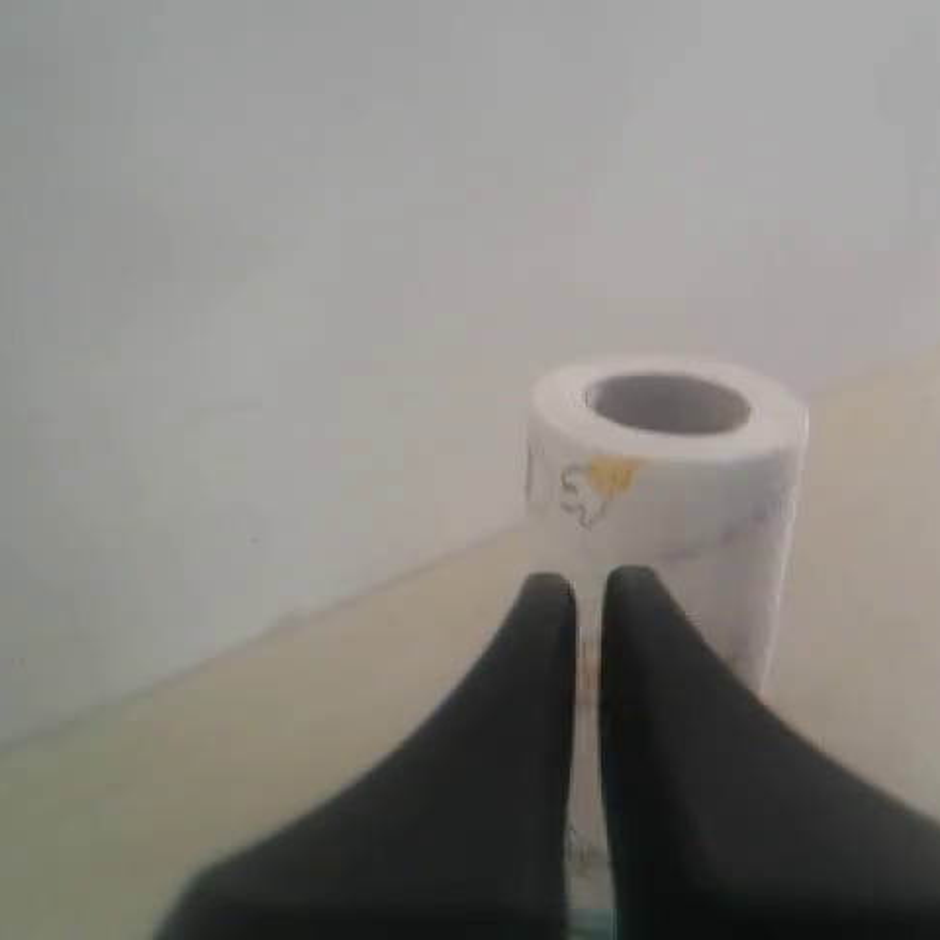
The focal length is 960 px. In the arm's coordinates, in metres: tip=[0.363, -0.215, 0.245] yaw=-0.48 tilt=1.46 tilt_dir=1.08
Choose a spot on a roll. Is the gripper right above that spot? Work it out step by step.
Roll: at (700, 472)
Going straight down, the gripper lands: below the image
Gap right in the image ≈ 0.031 m
Gap up in the image ≈ 0.119 m
Image right, in the arm's axes = (cos(yaw), sin(yaw)) = (cos(-0.48), sin(-0.48)) = (0.887, -0.462)
Image up, in the arm's axes = (-sin(yaw), cos(yaw)) = (0.462, 0.887)
Move = gap right · image right + gap up · image up = 0.031 · (0.887, -0.462) + 0.119 · (0.462, 0.887) = (0.082, 0.091) m
New position = tip + move = (0.363, -0.215) + (0.082, 0.091) = (0.445, -0.124) m
Length of the move = √(0.082² + 0.091²) = 0.122 m
Lined up (within 0.02 m)? 0.122 ≥ 0.02, so no
